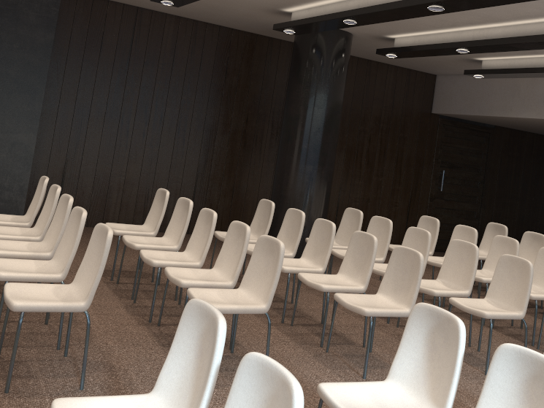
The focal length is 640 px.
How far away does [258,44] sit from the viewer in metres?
9.68

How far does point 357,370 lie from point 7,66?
18.2 ft

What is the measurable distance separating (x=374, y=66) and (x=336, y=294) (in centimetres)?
646

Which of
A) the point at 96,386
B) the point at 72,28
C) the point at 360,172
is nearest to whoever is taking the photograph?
the point at 96,386

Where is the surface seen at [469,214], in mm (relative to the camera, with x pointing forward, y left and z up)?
(12306, -3675, -164)

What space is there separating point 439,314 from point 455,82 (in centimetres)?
849

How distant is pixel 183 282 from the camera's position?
4.80 metres

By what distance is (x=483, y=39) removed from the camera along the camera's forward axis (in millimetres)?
6839

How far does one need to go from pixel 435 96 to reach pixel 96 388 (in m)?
8.96

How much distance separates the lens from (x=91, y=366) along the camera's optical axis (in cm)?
426

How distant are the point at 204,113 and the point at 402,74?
149 inches

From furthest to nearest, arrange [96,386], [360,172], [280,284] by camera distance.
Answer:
1. [360,172]
2. [280,284]
3. [96,386]

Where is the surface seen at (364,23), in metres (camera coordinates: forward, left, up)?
(6.53, -0.97, 1.87)

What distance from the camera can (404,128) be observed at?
1125 centimetres

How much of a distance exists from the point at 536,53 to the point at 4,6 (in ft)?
22.1

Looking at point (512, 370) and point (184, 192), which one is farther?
point (184, 192)

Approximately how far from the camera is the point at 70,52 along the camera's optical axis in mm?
8396

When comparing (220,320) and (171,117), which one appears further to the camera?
(171,117)

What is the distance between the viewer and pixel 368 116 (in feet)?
35.6

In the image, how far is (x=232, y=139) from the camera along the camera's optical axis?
32.0 feet

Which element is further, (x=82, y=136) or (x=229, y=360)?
(x=82, y=136)

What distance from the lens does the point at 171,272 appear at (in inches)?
198

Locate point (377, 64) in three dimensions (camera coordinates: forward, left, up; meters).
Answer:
(10.78, -1.80, 2.37)
